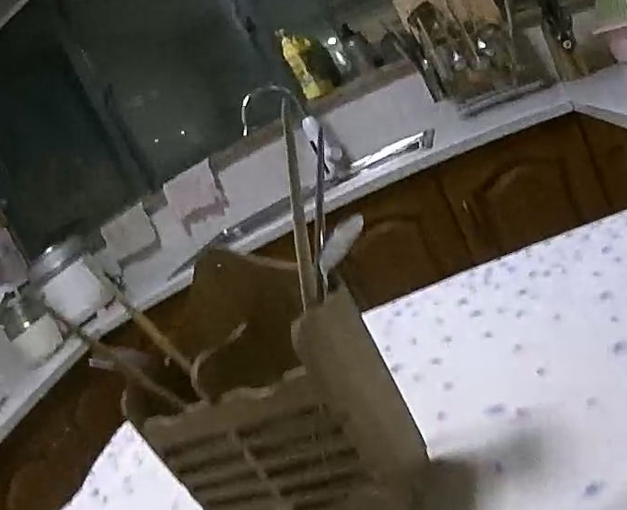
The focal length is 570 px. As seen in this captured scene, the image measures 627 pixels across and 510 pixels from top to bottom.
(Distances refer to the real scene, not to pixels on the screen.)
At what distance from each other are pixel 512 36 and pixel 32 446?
5.400 feet

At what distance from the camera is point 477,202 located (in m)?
1.267

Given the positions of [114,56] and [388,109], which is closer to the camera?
[388,109]

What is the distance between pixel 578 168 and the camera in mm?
1192

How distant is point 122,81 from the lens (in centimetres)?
210.8

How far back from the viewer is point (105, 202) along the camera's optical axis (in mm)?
2255

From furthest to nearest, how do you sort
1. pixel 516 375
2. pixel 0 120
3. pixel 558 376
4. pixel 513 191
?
pixel 0 120
pixel 513 191
pixel 516 375
pixel 558 376

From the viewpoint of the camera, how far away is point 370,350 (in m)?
0.314

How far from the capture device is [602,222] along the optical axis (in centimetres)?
54.6

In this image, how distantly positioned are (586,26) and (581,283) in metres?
1.325

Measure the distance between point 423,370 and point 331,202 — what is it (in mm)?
905

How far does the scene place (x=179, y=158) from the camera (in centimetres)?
213.8

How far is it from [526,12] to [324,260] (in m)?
1.474

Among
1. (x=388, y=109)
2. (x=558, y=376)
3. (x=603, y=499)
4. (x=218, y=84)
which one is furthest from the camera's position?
(x=218, y=84)

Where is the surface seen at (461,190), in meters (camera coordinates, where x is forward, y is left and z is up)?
(1.269, -0.332, 0.156)

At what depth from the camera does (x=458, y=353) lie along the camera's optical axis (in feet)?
1.478

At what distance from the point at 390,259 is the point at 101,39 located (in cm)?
156.6

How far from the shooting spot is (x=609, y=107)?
86.8 cm

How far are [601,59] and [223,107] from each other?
4.220 ft

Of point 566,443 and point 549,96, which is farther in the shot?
point 549,96

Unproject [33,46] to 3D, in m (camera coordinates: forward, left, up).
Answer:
(2.125, 1.214, 0.953)

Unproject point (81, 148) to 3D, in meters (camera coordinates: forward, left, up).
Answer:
(2.219, 0.970, 0.481)

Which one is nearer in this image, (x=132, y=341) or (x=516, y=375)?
(x=516, y=375)
